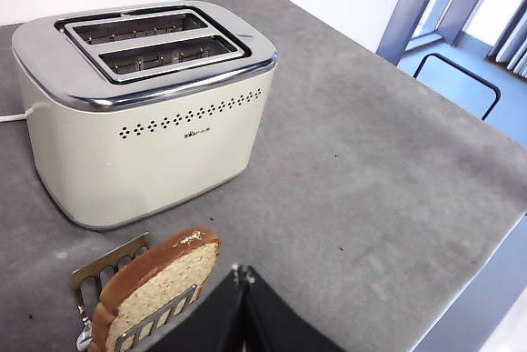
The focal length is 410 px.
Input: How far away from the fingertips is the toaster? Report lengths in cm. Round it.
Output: Something like 26 cm.
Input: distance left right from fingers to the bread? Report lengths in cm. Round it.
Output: It comes to 6 cm left.
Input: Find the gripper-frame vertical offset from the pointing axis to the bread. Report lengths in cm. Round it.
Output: Estimate: 9 cm down.
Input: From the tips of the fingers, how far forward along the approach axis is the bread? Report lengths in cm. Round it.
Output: Approximately 14 cm.
